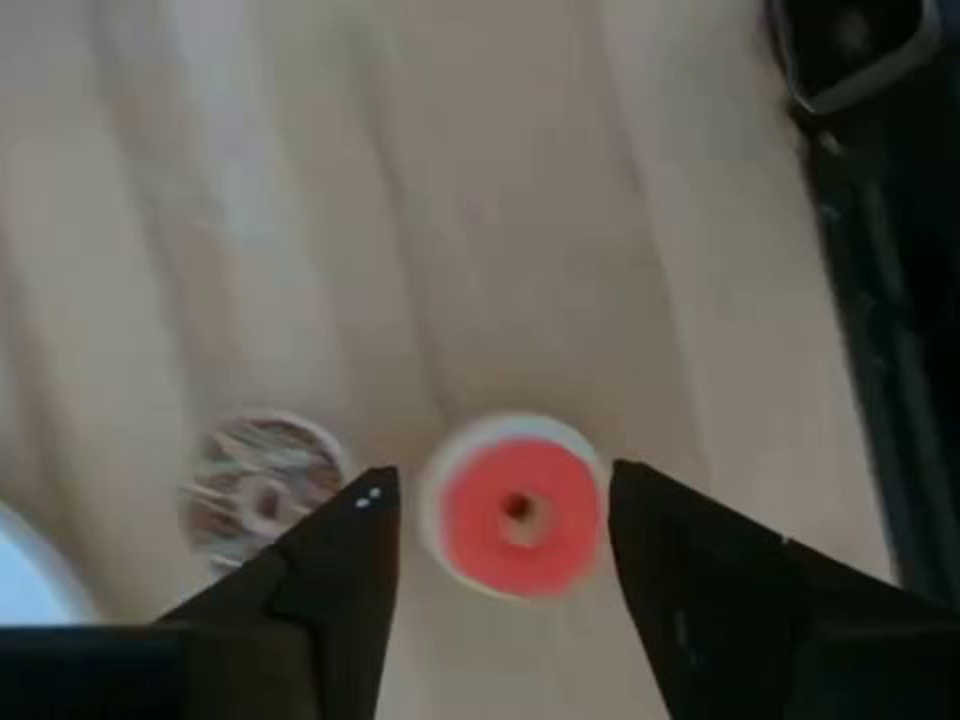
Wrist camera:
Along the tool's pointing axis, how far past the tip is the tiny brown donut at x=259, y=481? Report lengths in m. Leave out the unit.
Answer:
0.056
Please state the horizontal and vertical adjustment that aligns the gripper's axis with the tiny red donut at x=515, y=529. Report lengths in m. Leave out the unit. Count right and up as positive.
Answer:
[0.009, -0.042]
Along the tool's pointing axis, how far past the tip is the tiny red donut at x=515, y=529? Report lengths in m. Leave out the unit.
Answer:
0.048
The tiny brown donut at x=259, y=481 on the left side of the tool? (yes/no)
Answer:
yes
